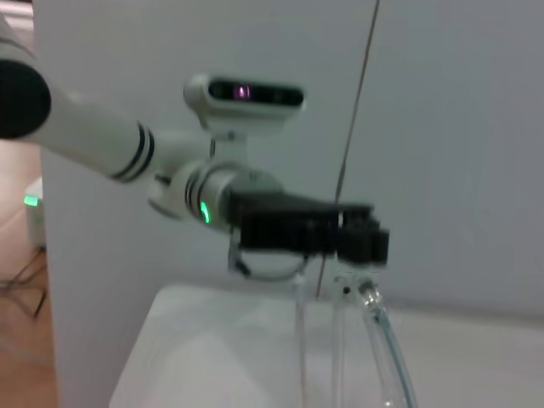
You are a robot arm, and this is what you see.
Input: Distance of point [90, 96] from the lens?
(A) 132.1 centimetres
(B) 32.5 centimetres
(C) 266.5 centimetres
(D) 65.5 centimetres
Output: (D)
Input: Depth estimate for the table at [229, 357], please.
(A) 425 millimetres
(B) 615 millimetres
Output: (B)
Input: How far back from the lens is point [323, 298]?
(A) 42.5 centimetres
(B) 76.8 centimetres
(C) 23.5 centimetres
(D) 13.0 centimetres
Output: (B)
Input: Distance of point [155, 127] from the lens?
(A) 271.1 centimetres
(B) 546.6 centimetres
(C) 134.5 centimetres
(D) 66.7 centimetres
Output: (D)
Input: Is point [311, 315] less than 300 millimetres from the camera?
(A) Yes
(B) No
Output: (B)
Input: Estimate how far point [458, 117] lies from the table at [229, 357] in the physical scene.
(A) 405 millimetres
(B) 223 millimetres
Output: (A)
